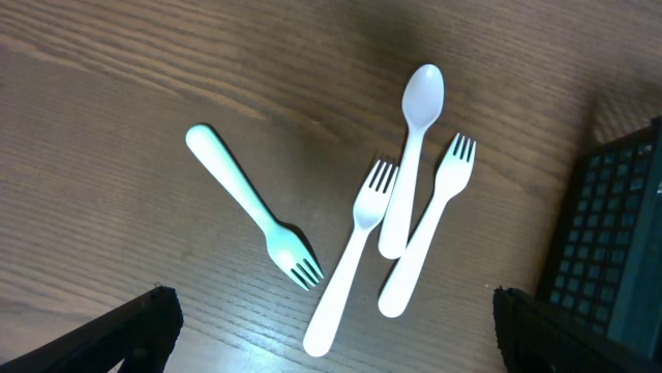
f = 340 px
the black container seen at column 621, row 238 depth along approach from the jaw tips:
0.10 m.
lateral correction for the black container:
Right.
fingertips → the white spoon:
0.20 m.
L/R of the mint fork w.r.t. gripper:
Left.
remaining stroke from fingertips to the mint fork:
0.16 m.
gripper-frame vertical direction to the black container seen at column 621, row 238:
Down.
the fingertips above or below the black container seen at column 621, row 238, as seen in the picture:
Below.
